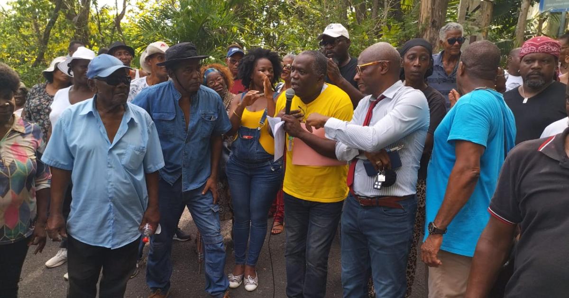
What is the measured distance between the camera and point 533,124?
11.6 feet

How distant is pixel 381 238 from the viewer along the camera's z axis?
8.93 ft

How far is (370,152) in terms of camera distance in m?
2.66

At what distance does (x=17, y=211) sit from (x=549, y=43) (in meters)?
4.27

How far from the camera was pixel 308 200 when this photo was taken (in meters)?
3.31

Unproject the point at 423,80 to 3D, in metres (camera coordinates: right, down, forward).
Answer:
(1.24, -0.61, 3.74)

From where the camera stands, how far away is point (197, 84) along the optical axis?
3684 mm

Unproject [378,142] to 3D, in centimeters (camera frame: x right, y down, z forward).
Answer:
(57, -4, 255)

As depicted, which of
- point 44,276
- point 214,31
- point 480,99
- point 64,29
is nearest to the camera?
point 480,99

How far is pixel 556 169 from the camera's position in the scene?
1.52 metres

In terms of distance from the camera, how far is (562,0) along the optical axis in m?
9.38

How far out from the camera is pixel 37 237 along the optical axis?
3010 millimetres

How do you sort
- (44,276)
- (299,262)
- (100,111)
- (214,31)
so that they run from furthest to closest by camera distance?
(214,31) > (44,276) > (299,262) > (100,111)

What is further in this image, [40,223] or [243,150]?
[243,150]

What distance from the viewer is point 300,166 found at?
132 inches

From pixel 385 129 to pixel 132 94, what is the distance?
11.8 feet

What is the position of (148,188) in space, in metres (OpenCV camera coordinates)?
(-1.04, 0.30, 3.22)

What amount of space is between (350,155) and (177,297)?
7.40 ft

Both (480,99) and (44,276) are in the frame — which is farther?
(44,276)

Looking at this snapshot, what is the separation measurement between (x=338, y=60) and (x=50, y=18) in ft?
30.7

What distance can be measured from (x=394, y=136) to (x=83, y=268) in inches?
90.0

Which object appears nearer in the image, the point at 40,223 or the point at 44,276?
the point at 40,223

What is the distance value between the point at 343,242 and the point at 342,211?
0.61 m
